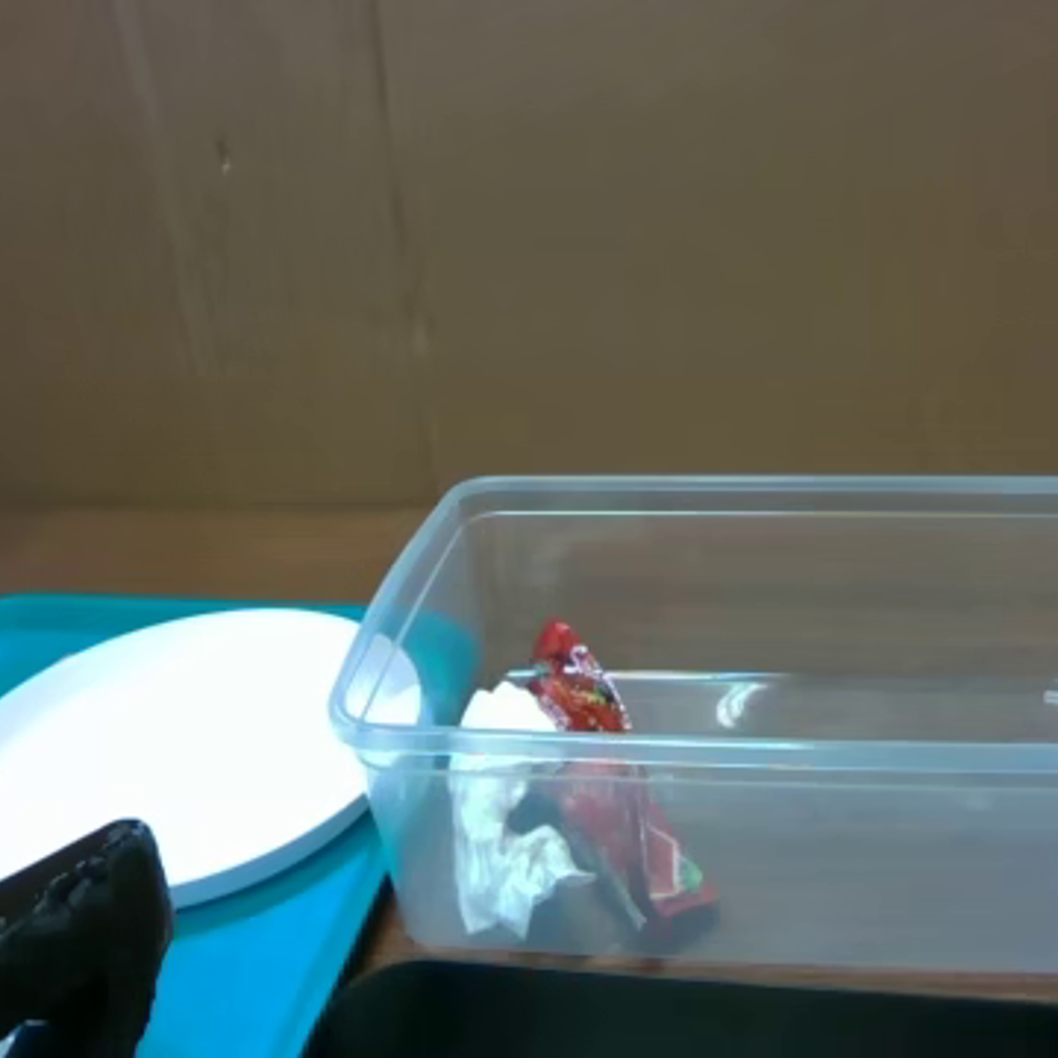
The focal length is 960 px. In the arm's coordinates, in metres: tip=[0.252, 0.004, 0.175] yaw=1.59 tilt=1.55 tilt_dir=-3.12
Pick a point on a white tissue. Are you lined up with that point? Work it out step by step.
White tissue: pixel (512, 865)
Spot straight below the gripper: below the picture
Offset right in the picture ≈ -0.036 m
Offset up in the picture ≈ 0.144 m
Picture right, in the arm's axes = (cos(yaw), sin(yaw)) = (cos(1.59), sin(1.59)) = (-0.019, 1.000)
Picture up, in the arm's axes = (-sin(yaw), cos(yaw)) = (-1.000, -0.019)
Move = offset right · picture right + offset up · picture up = -0.036 · (-0.019, 1.000) + 0.144 · (-1.000, -0.019) = (-0.143, -0.039) m
New position = tip + move = (0.252, 0.004) + (-0.143, -0.039) = (0.109, -0.035) m
Length of the move = √((-0.143)² + (-0.039)²) = 0.148 m
Lined up (within 0.02 m)? 0.148 ≥ 0.02, so no
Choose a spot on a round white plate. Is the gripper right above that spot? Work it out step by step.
Round white plate: pixel (166, 733)
Spot straight below the gripper: below the picture
Offset right in the picture ≈ -0.202 m
Offset up in the picture ≈ 0.260 m
Picture right, in the arm's axes = (cos(yaw), sin(yaw)) = (cos(1.59), sin(1.59)) = (-0.019, 1.000)
Picture up, in the arm's axes = (-sin(yaw), cos(yaw)) = (-1.000, -0.019)
Move = offset right · picture right + offset up · picture up = -0.202 · (-0.019, 1.000) + 0.260 · (-1.000, -0.019) = (-0.256, -0.207) m
New position = tip + move = (0.252, 0.004) + (-0.256, -0.207) = (-0.004, -0.203) m
Length of the move = √((-0.256)² + (-0.207)²) = 0.329 m
Lined up (within 0.02 m)? 0.329 ≥ 0.02, so no
